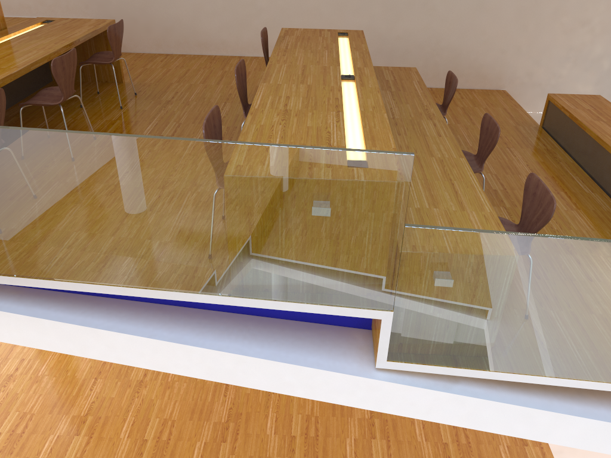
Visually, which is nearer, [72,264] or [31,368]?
[72,264]

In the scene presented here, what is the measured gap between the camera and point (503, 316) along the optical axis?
92.9 inches

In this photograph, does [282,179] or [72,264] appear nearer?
[282,179]

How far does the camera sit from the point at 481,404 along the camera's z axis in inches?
101

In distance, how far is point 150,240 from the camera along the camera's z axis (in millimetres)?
2367

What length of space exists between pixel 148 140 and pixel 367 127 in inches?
44.9

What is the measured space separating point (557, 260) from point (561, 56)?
5.11m

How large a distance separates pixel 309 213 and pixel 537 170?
3071 mm

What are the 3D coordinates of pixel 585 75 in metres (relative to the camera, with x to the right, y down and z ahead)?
(3.41, -1.87, 6.44)

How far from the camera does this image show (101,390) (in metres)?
5.53

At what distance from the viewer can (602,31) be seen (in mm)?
6175

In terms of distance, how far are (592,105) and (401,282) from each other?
3818 mm

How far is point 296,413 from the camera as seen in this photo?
5.14 meters

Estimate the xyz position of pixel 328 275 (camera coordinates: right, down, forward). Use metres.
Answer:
(0.10, 0.21, 2.35)

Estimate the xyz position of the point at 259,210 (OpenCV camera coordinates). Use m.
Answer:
(-0.19, -0.08, 2.22)

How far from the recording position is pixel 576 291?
2.25 meters

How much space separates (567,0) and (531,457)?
4.91 metres

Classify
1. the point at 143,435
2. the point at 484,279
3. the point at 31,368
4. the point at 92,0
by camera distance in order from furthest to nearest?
the point at 92,0
the point at 31,368
the point at 143,435
the point at 484,279

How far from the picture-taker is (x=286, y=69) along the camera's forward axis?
3.67m

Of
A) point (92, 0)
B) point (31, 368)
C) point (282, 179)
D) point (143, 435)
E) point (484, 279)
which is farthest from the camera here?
point (92, 0)

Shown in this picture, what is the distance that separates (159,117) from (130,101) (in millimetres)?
541

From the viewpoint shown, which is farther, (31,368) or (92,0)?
(92,0)

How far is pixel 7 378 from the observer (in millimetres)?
5630
